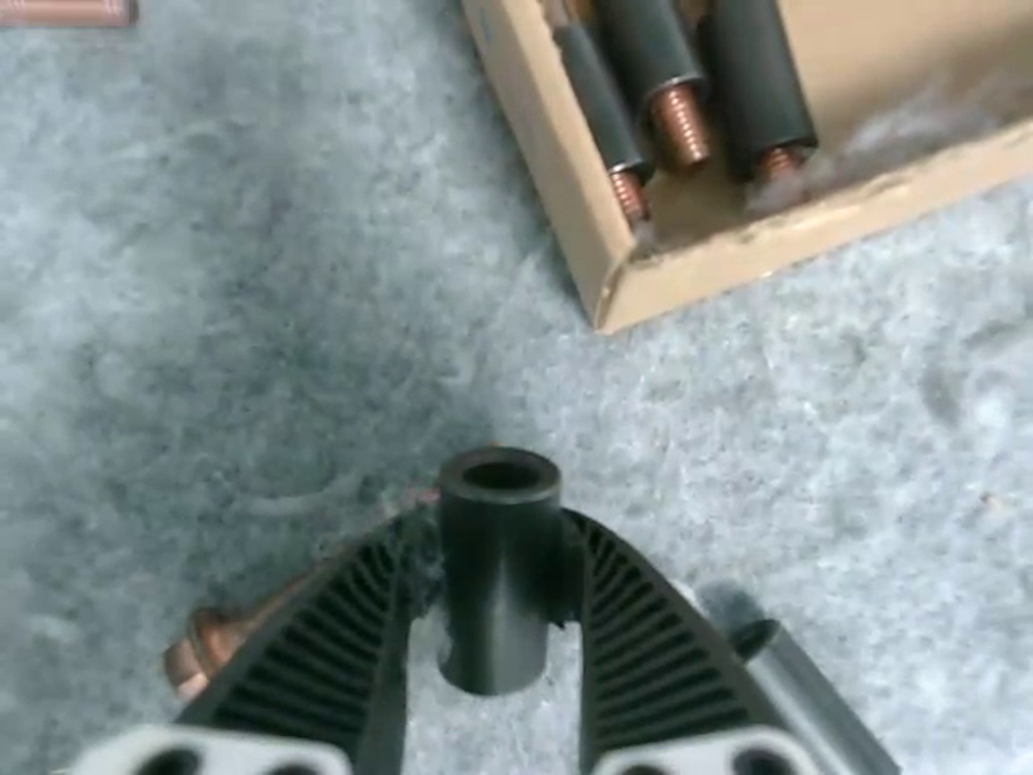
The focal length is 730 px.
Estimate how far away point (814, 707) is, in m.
0.134
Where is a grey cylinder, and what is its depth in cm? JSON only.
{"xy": [799, 701], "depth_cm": 13.4}
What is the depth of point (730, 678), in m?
0.087
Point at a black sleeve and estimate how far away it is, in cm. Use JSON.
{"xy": [501, 565], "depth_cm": 10.8}
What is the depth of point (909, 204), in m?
0.134
